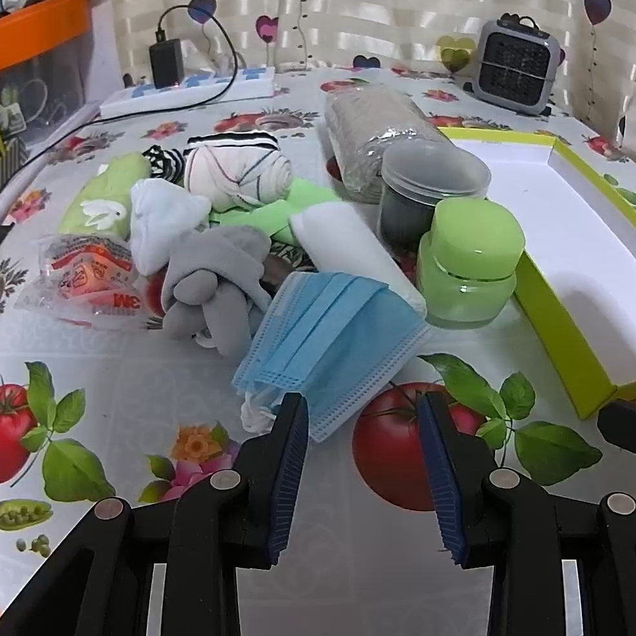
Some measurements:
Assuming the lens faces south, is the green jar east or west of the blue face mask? west
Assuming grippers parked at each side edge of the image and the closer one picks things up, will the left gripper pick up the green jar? no
